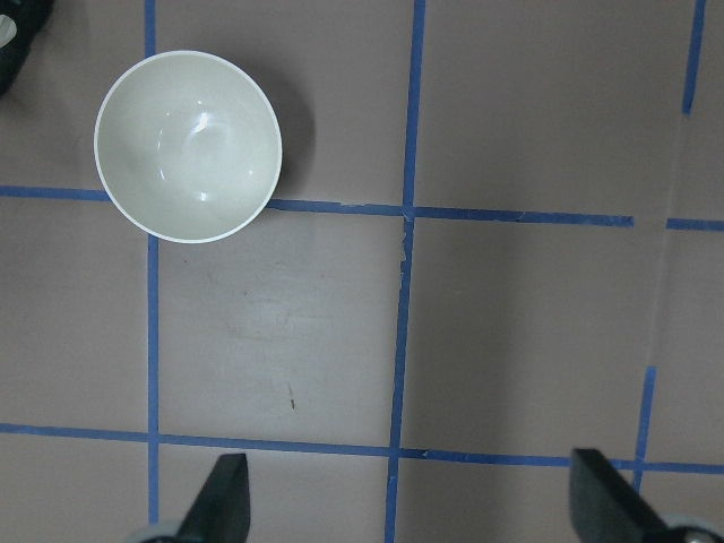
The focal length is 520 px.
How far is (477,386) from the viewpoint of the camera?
0.507 m

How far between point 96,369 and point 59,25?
1.059ft

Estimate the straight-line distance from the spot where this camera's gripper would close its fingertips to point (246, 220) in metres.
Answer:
0.312

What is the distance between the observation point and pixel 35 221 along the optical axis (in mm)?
498

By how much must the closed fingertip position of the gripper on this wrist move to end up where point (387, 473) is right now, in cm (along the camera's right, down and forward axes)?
(1.0, 14.1, 36.2)

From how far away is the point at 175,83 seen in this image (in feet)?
1.444

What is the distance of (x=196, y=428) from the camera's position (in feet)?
1.710

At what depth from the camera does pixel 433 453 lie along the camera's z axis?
20.38 inches

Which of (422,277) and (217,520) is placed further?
(422,277)

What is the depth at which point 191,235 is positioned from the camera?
443mm

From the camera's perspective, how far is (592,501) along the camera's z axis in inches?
5.09

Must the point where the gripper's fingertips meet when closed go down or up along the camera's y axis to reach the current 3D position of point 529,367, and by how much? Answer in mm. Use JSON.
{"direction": "down", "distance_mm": 32}

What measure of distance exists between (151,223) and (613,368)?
441 millimetres

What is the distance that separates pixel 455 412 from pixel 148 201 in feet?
1.128

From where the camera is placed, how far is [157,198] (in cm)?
46.7

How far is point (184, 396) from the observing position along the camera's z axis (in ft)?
1.696

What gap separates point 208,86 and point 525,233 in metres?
0.310

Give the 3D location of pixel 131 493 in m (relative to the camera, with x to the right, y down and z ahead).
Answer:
(-0.237, 0.224, 0.533)

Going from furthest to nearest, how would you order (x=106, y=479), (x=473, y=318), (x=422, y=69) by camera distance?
(x=106, y=479) > (x=473, y=318) > (x=422, y=69)

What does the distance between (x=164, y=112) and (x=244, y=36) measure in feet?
0.326

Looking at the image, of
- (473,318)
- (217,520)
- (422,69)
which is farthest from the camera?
(473,318)

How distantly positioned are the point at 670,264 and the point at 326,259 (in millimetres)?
319

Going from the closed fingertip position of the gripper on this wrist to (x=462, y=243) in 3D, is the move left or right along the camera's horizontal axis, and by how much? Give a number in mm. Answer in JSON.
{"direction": "right", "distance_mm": 78}

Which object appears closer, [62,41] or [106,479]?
[62,41]

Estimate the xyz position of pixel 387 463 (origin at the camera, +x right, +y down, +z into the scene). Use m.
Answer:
(0.022, 0.188, 0.521)

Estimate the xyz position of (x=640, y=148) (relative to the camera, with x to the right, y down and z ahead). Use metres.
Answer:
(0.248, -0.112, 0.471)

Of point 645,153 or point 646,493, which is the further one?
point 646,493
